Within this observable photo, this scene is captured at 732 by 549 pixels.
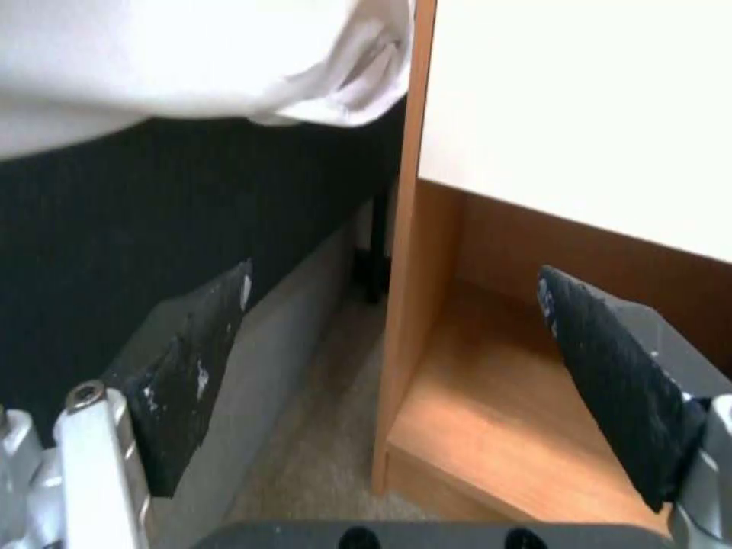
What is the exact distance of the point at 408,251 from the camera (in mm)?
296

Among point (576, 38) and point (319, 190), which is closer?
point (576, 38)

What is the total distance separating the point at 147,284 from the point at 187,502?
0.221 meters

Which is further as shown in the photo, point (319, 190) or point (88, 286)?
point (319, 190)

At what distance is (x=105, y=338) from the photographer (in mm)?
200

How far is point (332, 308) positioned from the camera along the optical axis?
0.619m

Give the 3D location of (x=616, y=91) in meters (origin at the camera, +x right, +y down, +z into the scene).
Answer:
(0.133, -0.073, 0.196)

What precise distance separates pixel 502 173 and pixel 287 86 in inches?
5.94

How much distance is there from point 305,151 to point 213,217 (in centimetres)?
9.6

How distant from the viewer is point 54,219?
16.8 cm

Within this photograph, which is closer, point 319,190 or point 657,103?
point 657,103

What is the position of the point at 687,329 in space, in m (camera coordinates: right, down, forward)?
(0.430, 0.054, 0.494)

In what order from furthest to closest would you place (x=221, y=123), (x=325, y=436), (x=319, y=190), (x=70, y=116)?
(x=325, y=436)
(x=319, y=190)
(x=221, y=123)
(x=70, y=116)

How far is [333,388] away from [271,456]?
0.112 meters

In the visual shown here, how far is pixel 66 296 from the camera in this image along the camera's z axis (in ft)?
0.585

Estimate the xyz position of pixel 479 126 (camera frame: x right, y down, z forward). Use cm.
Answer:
(7.1, -7.0, 23.4)

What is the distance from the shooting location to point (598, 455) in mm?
377

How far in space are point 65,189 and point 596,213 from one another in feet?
0.909

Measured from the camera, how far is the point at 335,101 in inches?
11.69

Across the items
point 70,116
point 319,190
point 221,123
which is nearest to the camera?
point 70,116

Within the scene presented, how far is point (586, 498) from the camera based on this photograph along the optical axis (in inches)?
13.47

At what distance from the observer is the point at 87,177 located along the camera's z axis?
6.90 inches

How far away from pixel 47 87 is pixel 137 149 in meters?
0.049
